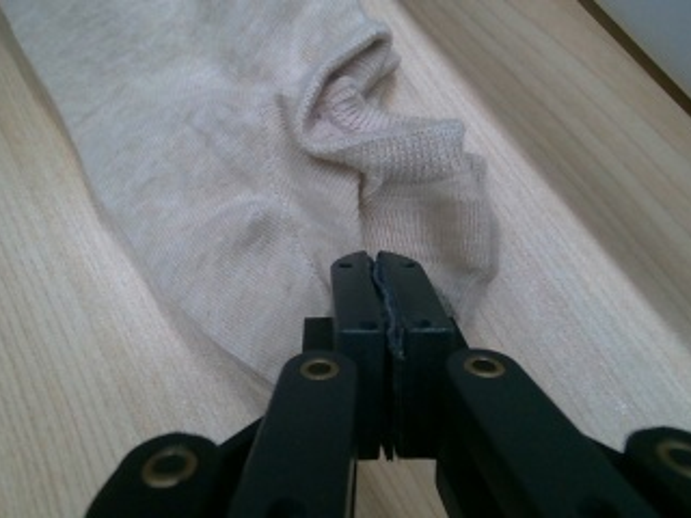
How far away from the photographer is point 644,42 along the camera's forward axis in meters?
0.129

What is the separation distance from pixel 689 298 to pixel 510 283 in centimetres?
4.4

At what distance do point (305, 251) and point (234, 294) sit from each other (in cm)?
2.0

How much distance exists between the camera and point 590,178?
0.126 m

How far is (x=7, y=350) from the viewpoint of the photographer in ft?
0.372

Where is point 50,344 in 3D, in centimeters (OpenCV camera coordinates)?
(-7.3, 2.1, 11.4)

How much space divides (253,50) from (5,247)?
8.7 centimetres

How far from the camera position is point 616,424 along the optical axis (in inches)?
4.33

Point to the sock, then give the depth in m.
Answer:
[232, 195], 0.120 m

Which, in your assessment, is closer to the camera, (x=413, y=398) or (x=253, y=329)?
(x=413, y=398)

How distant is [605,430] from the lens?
10.9cm

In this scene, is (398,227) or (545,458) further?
(398,227)

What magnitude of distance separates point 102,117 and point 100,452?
0.294 ft

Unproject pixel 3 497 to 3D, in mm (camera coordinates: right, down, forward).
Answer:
(-79, 55, 105)

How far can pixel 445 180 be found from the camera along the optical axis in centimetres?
10.3

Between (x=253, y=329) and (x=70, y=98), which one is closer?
(x=253, y=329)

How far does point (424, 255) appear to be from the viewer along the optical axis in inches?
4.30

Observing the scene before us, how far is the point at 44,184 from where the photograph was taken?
0.126 m
